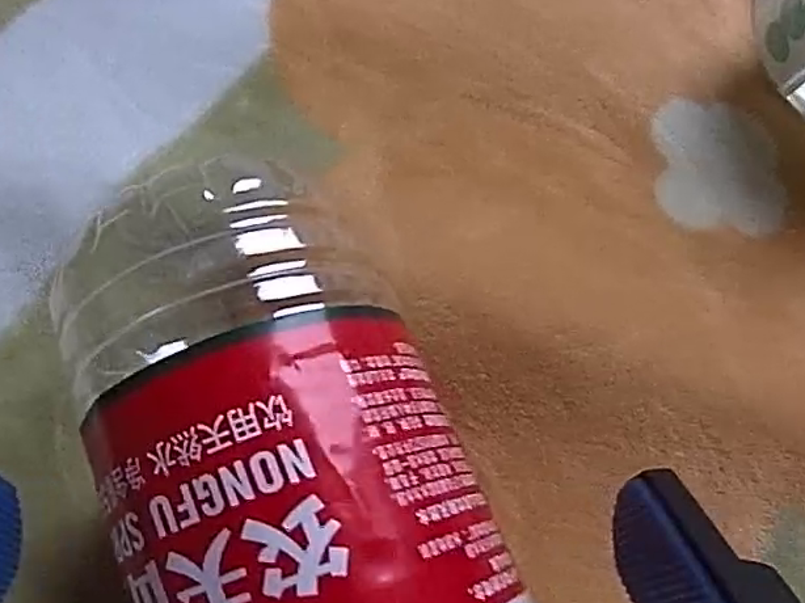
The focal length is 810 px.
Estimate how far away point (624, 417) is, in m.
0.168
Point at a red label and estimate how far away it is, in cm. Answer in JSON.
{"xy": [298, 511], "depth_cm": 10.5}
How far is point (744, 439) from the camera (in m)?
0.164
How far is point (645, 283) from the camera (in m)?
0.182
